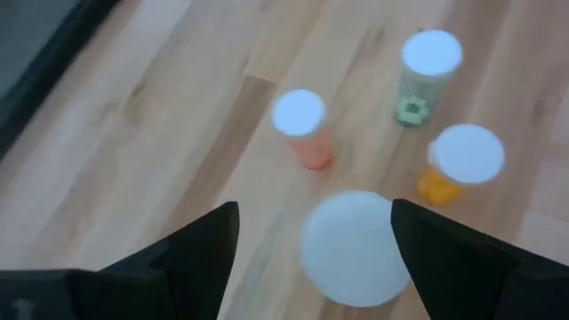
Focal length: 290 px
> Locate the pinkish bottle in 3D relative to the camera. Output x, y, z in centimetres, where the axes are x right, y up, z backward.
[0.6, 2.3, -14.3]
